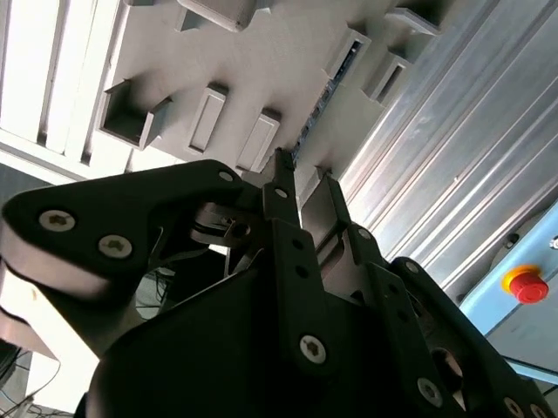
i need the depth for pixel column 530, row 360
406 mm
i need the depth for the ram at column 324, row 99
278 mm
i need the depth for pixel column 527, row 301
319 mm
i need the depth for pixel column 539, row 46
261 mm
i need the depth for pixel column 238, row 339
69 mm
